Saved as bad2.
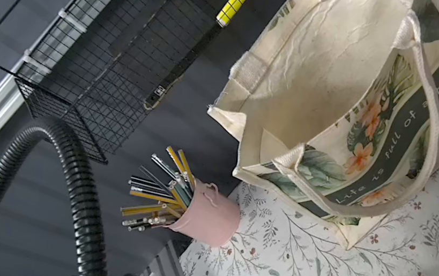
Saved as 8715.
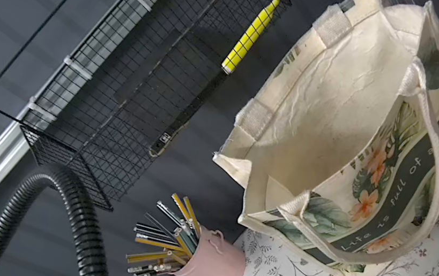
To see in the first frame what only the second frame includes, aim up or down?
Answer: Up
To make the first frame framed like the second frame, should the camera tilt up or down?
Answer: Up
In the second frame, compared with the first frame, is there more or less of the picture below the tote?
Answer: Less
